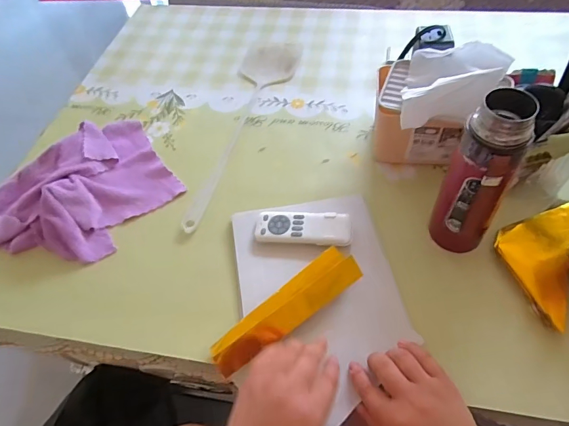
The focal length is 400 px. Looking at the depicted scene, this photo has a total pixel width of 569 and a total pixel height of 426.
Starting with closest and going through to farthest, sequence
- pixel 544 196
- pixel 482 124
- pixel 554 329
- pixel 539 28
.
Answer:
pixel 482 124 → pixel 554 329 → pixel 544 196 → pixel 539 28

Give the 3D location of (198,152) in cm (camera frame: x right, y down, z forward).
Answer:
(-14.1, -10.0, 66.5)

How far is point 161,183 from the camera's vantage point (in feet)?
2.06

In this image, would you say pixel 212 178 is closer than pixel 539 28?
Yes

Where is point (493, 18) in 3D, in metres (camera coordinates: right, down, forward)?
(0.428, -0.398, 0.795)

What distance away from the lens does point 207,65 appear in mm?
805

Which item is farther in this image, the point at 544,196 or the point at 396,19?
the point at 396,19

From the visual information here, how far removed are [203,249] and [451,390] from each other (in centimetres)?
33.9

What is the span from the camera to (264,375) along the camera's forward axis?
1.189 ft

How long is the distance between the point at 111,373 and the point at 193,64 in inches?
24.12

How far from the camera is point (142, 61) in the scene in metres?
0.83

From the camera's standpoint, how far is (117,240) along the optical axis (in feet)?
1.90

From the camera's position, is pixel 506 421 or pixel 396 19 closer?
pixel 506 421

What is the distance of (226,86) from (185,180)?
0.778 ft

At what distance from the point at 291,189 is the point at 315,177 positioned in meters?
0.04

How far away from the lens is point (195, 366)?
505 mm

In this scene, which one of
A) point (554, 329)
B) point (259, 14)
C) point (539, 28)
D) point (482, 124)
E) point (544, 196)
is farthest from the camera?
point (259, 14)

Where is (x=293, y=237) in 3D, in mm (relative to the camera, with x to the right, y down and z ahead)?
(12, 32, 526)

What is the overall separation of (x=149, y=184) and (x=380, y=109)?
36.4cm

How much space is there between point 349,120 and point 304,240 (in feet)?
0.84

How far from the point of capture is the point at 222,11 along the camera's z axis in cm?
92.2

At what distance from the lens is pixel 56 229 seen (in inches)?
22.22

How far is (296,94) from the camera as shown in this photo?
72.4 cm
